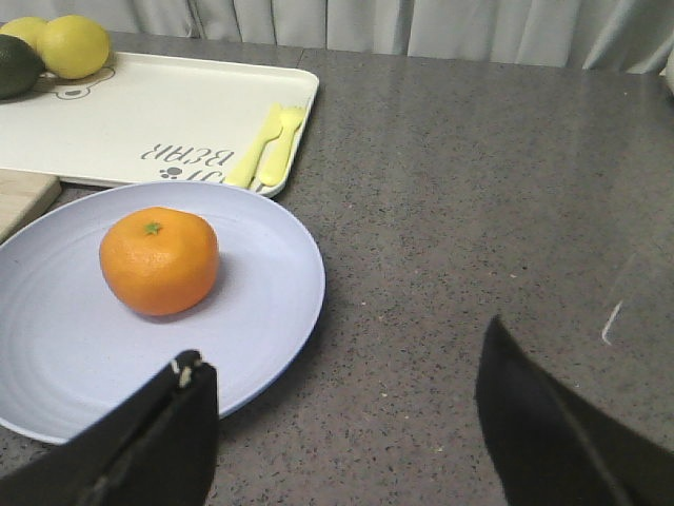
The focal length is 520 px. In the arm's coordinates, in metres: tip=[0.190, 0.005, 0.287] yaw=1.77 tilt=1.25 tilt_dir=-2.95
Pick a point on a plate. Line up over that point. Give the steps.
Plate: pixel (78, 352)
Spot straight below the gripper: below the picture
Offset right in the picture ~ -0.164 m
Offset up in the picture ~ 0.142 m
Picture right, in the arm's axes = (cos(yaw), sin(yaw)) = (cos(1.77), sin(1.77)) = (-0.198, 0.980)
Picture up, in the arm's axes = (-sin(yaw), cos(yaw)) = (-0.980, -0.198)
Move = offset right * picture right + offset up * picture up = -0.164 * (-0.198, 0.980) + 0.142 * (-0.980, -0.198) = (-0.107, -0.189) m
New position = tip + move = (0.190, 0.005) + (-0.107, -0.189) = (0.083, -0.184) m
Distance to move = sqrt((-0.107)**2 + (-0.189)**2) = 0.217 m
Lined up to begin with (within 0.02 m)? 0.217 >= 0.02, so no
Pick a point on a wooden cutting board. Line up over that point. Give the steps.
Wooden cutting board: pixel (26, 192)
Spot straight below the gripper: below the picture
Offset right in the picture ~ -0.255 m
Offset up in the picture ~ 0.288 m
Picture right, in the arm's axes = (cos(yaw), sin(yaw)) = (cos(1.77), sin(1.77)) = (-0.198, 0.980)
Picture up, in the arm's axes = (-sin(yaw), cos(yaw)) = (-0.980, -0.198)
Move = offset right * picture right + offset up * picture up = -0.255 * (-0.198, 0.980) + 0.288 * (-0.980, -0.198) = (-0.232, -0.307) m
New position = tip + move = (0.190, 0.005) + (-0.232, -0.307) = (-0.042, -0.302) m
Distance to move = sqrt((-0.232)**2 + (-0.307)**2) = 0.385 m
Lined up to begin with (within 0.02 m)? 0.385 >= 0.02, so no
